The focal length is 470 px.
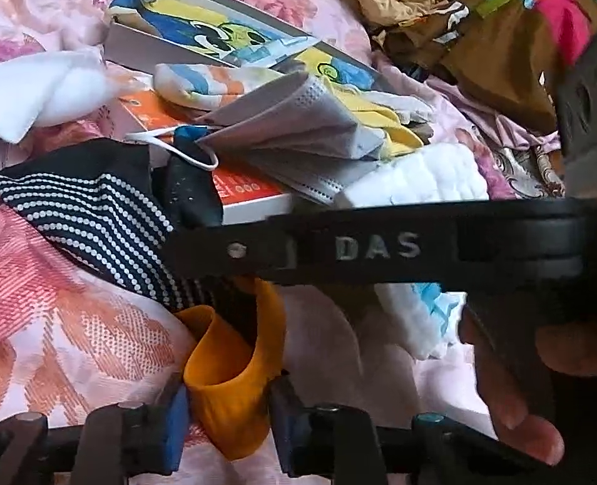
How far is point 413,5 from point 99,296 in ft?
2.52

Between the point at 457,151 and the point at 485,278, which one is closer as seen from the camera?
the point at 485,278

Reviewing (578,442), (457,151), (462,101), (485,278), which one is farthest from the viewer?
(462,101)

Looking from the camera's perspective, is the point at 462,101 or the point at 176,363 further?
the point at 462,101

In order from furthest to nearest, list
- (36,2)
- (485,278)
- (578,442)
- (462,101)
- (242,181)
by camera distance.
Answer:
1. (462,101)
2. (36,2)
3. (242,181)
4. (578,442)
5. (485,278)

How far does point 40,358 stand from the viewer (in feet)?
0.43

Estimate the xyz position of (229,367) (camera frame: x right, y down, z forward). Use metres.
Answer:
(-0.022, 0.041, 0.149)

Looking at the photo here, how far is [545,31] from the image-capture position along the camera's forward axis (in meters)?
0.58

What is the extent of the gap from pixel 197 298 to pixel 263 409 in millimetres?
63

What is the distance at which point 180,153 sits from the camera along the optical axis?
211 millimetres

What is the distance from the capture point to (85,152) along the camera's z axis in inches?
7.84

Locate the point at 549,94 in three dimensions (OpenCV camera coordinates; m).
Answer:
(0.387, -0.226, 0.615)

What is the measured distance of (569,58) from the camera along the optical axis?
0.58m

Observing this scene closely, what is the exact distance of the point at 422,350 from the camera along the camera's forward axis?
0.26m

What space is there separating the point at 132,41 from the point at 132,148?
0.20 metres

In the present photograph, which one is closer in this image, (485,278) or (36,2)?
(485,278)

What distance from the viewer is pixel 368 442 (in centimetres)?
8.6

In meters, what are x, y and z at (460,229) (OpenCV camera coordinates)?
(0.038, -0.003, 0.104)

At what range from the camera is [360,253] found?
0.11 meters

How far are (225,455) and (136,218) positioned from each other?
0.10 m

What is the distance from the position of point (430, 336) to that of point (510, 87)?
494mm

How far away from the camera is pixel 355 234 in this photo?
4.35 inches

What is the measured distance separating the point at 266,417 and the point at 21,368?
0.08m
